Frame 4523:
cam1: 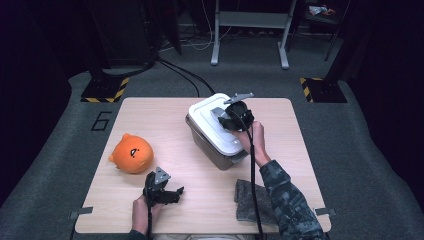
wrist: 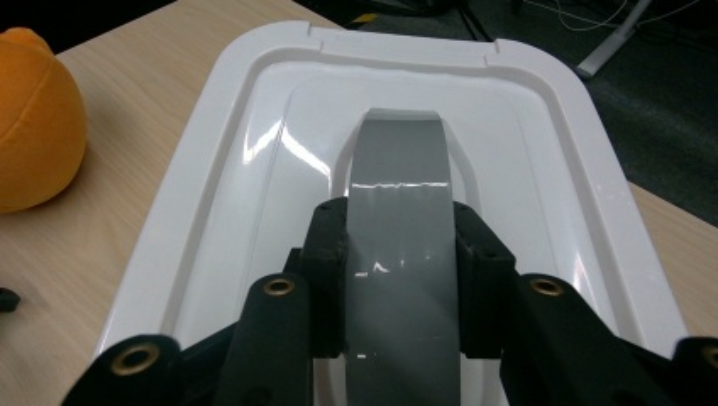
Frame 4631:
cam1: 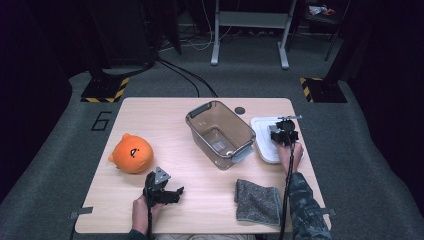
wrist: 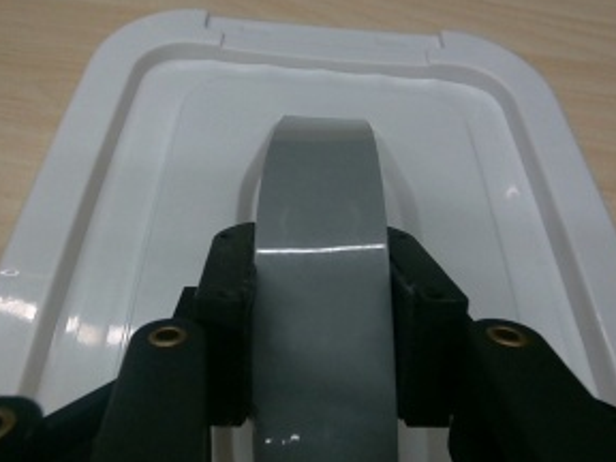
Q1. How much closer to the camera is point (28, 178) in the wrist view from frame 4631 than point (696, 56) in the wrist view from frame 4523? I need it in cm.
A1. 141.2 centimeters

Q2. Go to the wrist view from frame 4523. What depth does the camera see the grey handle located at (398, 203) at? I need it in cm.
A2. 9.2 centimeters

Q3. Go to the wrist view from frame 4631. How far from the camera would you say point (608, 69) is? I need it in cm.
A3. 20.3 centimeters

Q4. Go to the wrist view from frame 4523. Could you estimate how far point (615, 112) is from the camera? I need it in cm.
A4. 135.6 centimeters

